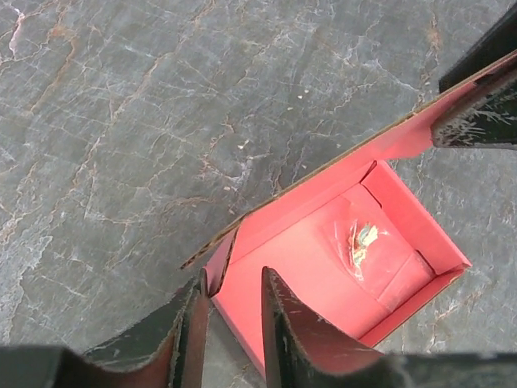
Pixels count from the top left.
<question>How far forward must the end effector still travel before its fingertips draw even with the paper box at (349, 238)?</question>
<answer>approx. 6.7 cm</answer>
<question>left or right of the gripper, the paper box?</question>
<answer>right</answer>
